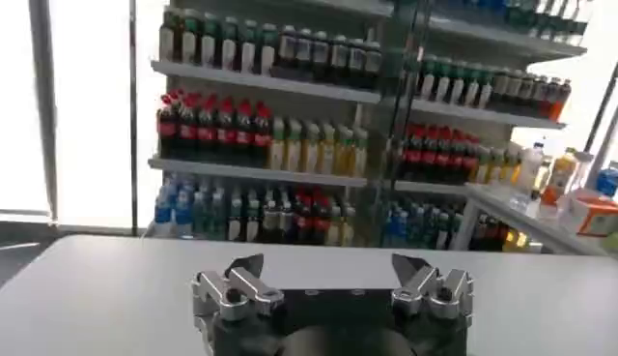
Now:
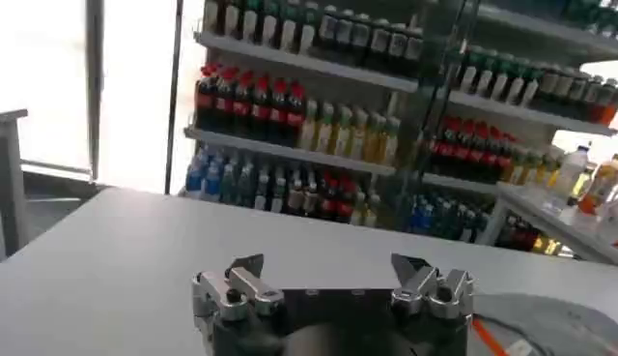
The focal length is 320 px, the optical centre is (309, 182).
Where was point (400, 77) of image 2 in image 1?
[362, 90]
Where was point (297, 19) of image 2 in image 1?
[256, 41]
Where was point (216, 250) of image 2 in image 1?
[188, 291]
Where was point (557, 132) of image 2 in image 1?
[514, 129]
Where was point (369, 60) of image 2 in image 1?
[331, 76]
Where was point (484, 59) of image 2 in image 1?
[440, 67]
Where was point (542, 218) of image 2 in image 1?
[511, 214]
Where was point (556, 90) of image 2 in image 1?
[509, 91]
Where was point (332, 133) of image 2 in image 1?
[301, 150]
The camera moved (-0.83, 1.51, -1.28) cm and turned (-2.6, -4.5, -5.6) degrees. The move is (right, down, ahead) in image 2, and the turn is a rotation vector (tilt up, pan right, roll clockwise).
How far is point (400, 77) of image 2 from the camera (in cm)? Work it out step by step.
Same point in image 1: (362, 90)
Lens distortion: small
With the camera's turn undone = (362, 90) rotated by (2.6, 4.5, 5.6) degrees = (399, 79)
Disparity in y = 79 - 77 = 2 px, too small to triangulate
Estimated depth ≈ 129.7 cm
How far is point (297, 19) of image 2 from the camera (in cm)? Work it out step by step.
Same point in image 1: (256, 41)
Lens distortion: small
With the camera's turn undone = (256, 41) rotated by (2.6, 4.5, 5.6) degrees = (295, 21)
Disparity in x = 295 - 297 = -2 px, too small to triangulate
Estimated depth ≈ 120.5 cm
